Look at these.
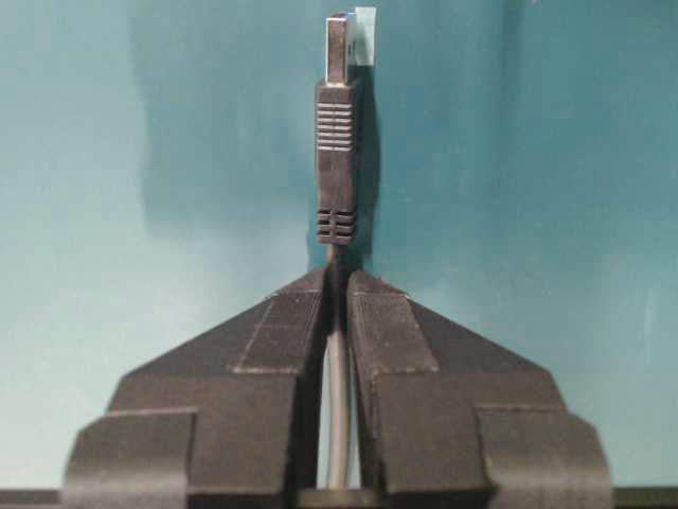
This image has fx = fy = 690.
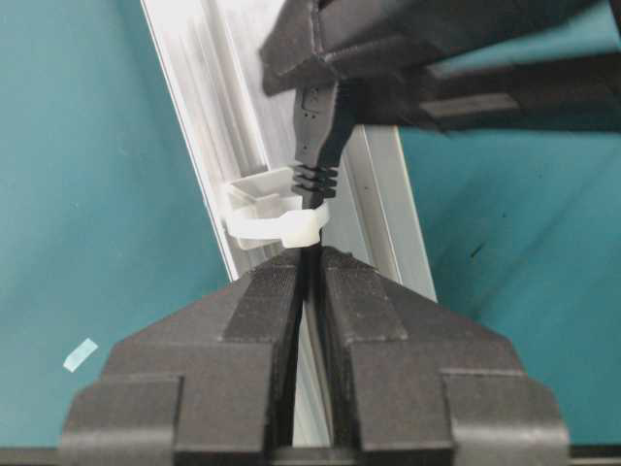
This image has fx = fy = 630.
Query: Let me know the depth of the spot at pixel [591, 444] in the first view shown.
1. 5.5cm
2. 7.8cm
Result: 2
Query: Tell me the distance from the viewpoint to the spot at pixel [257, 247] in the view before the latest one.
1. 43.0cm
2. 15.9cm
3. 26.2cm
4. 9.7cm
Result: 2
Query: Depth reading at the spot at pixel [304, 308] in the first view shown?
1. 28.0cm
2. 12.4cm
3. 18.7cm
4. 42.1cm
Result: 2
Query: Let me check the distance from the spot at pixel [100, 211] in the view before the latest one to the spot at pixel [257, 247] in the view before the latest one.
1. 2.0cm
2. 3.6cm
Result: 2
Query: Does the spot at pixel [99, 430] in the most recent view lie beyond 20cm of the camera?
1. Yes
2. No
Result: 2
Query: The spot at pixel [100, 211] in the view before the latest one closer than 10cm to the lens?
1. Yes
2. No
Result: 2
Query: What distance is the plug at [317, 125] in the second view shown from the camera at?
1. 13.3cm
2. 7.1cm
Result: 1
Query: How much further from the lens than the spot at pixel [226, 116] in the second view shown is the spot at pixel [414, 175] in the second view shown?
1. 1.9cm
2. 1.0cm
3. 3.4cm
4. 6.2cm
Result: 3
